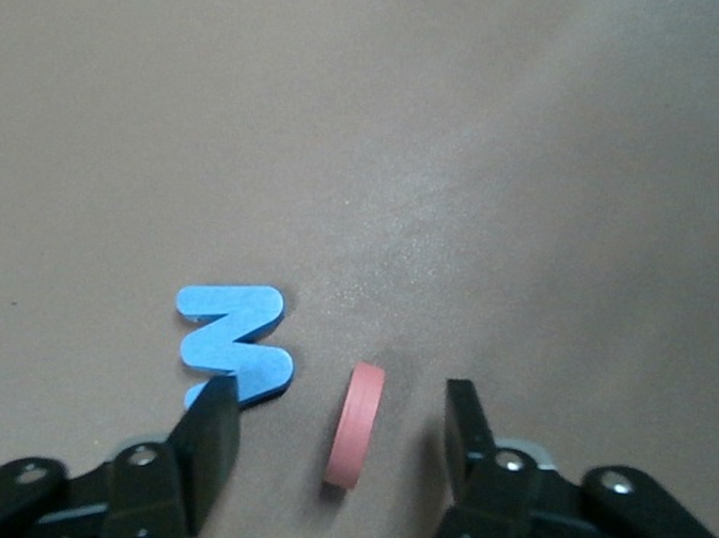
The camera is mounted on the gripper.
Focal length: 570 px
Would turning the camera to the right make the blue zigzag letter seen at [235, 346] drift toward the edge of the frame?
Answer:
yes
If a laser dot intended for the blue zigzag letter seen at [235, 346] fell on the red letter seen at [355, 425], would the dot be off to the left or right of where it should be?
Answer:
right
